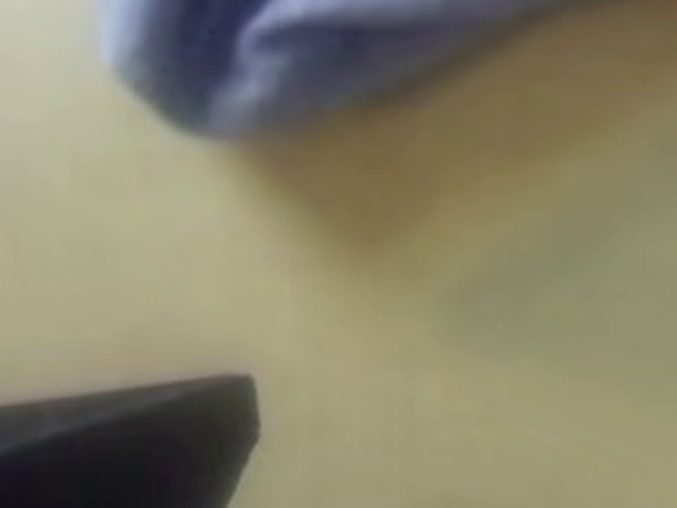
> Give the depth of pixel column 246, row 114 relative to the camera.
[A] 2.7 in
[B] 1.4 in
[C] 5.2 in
C
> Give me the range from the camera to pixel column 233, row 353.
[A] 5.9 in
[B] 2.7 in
A
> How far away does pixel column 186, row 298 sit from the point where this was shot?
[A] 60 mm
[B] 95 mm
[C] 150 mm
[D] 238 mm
C
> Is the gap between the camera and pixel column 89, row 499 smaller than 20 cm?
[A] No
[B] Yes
B
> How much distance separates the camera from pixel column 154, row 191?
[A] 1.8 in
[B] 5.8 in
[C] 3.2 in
B
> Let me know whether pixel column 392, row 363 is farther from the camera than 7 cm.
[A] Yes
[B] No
A
